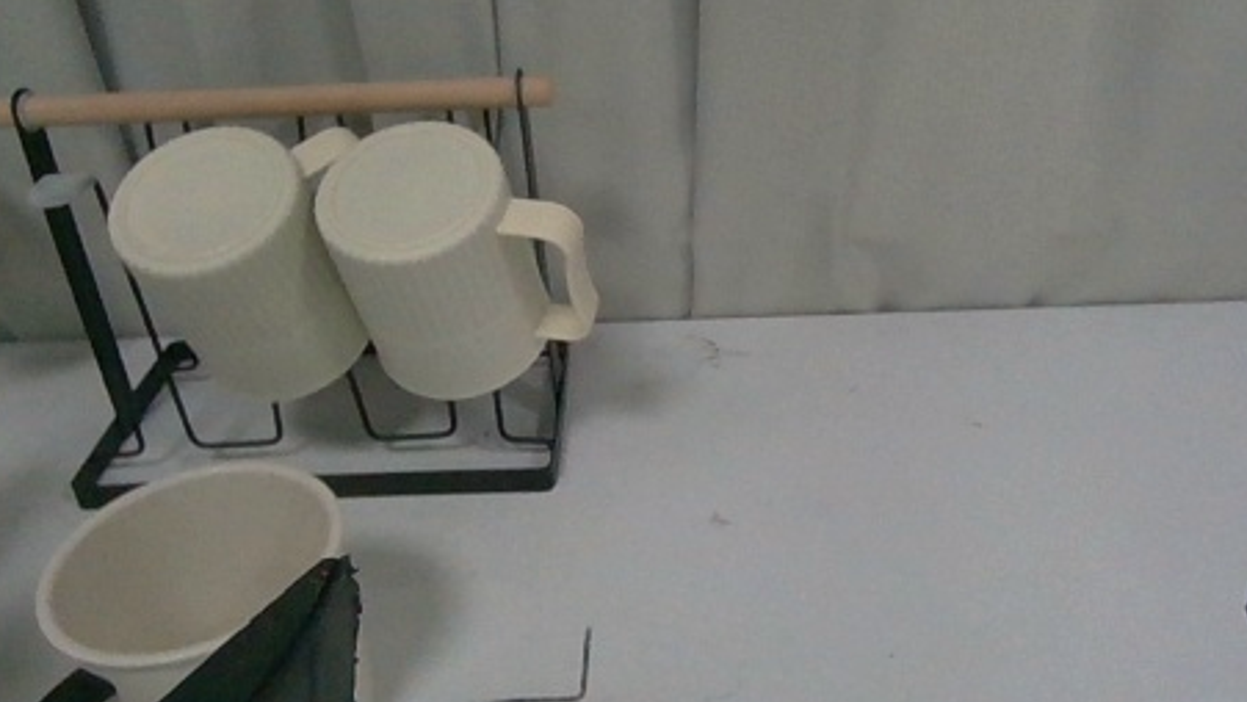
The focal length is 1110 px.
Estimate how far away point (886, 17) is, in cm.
52.1
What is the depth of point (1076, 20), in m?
0.527
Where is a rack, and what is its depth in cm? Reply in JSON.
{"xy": [526, 454], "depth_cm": 53.1}
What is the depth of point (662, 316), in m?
0.635
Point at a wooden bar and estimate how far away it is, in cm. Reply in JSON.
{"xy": [435, 95], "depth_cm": 47.9}
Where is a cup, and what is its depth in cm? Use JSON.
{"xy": [424, 222], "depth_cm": 41.2}
